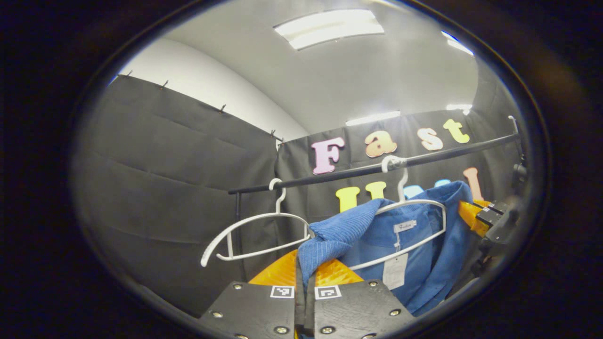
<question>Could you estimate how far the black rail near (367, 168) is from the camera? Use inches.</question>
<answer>10.3</answer>
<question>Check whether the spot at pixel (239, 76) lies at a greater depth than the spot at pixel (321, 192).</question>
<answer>Yes</answer>
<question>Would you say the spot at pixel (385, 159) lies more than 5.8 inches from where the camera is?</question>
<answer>Yes</answer>
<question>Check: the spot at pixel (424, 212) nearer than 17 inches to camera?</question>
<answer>Yes</answer>
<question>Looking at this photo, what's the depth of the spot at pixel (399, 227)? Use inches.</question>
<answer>7.7</answer>
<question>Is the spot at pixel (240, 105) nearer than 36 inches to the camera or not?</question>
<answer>No</answer>
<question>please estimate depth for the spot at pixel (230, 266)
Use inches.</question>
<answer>27.8</answer>
